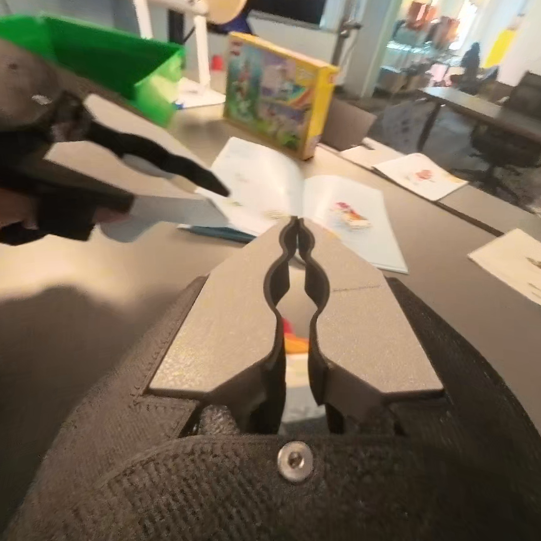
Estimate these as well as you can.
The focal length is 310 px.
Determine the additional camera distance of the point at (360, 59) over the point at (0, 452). Looks like 170.7 inches.
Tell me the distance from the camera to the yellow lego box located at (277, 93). The depth is 18.8 inches.
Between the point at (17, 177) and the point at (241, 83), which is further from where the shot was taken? The point at (241, 83).
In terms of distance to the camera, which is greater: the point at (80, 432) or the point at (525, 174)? It would be the point at (525, 174).
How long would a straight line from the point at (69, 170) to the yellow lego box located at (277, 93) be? Somewhere around 16.3 inches.
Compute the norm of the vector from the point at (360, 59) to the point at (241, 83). Straight line: 205.9 inches.
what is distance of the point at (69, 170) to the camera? It's about 6.2 inches away.
